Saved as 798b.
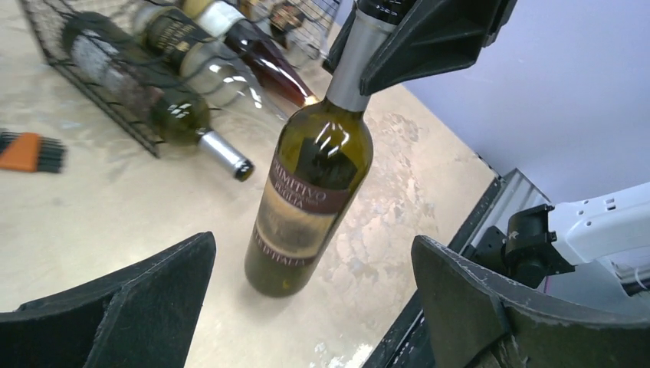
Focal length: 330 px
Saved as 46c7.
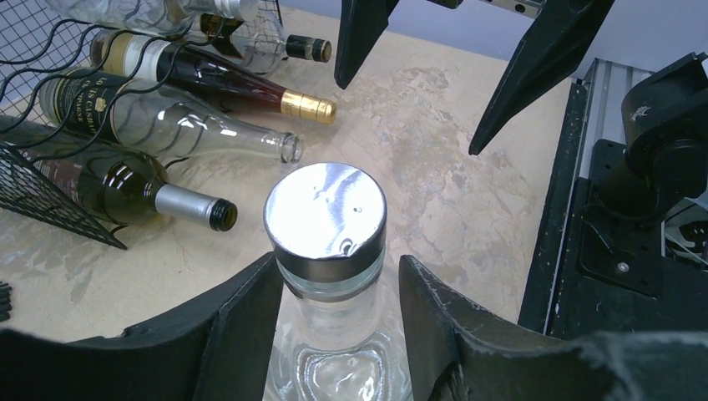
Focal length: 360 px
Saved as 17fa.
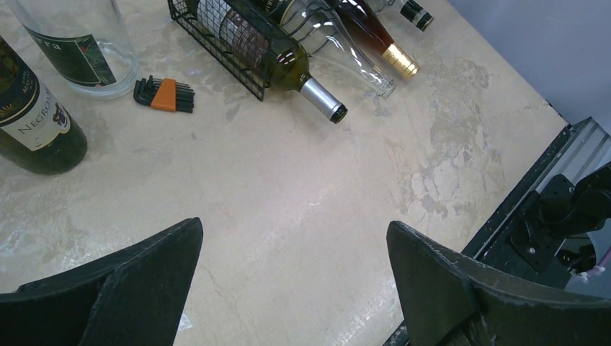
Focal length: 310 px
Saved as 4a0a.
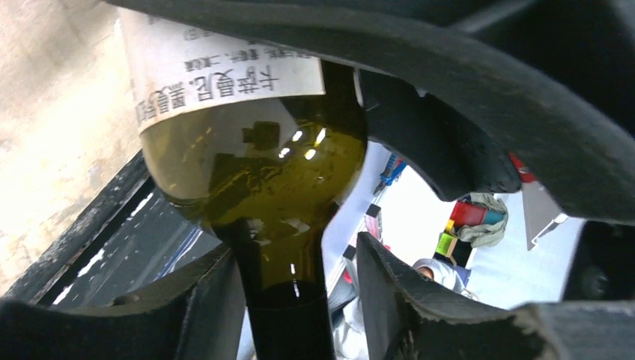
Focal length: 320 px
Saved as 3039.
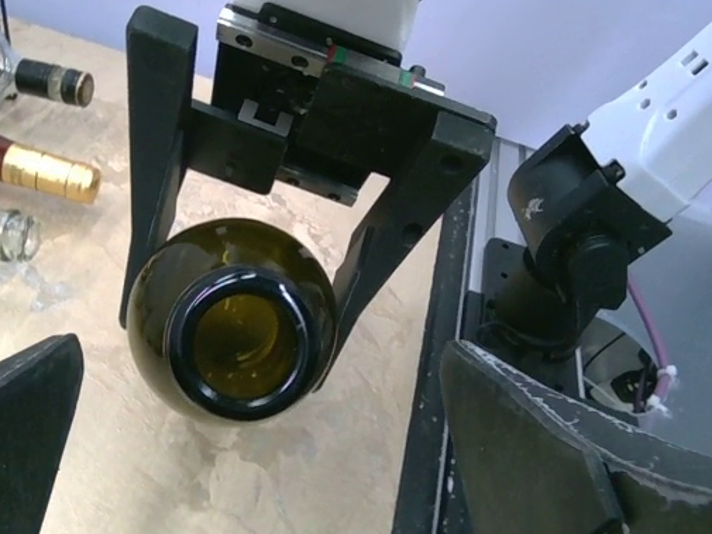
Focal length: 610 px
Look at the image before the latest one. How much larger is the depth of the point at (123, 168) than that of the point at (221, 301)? 10.9 centimetres
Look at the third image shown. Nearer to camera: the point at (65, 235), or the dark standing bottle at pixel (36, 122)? the dark standing bottle at pixel (36, 122)
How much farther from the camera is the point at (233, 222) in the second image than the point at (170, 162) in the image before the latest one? 23.9 centimetres
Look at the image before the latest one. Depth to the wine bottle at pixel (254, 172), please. 8.6 centimetres
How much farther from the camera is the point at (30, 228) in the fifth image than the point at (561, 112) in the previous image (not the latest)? 29.7 centimetres
